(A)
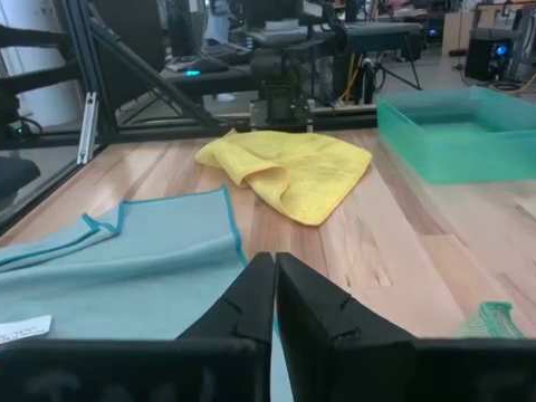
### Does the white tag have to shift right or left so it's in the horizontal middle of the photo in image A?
right

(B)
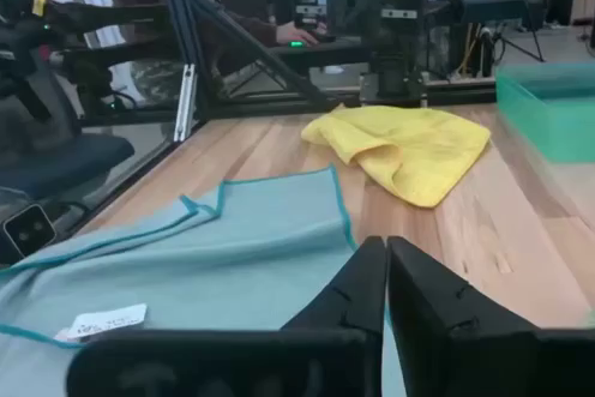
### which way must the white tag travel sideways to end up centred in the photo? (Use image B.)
right

